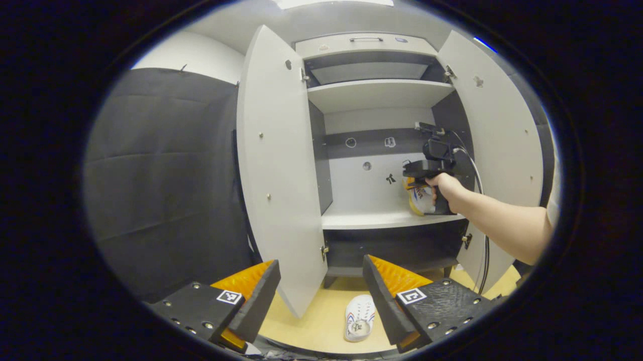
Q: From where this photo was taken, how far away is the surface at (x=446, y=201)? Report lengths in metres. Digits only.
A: 0.254
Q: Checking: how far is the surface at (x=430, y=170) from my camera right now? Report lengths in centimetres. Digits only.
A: 26.5
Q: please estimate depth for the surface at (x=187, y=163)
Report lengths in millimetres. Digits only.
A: 682
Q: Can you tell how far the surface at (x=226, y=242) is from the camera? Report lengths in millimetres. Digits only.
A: 801
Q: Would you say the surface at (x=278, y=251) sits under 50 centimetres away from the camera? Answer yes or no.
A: Yes
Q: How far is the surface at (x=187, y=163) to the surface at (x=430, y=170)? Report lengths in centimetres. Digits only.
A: 108.3
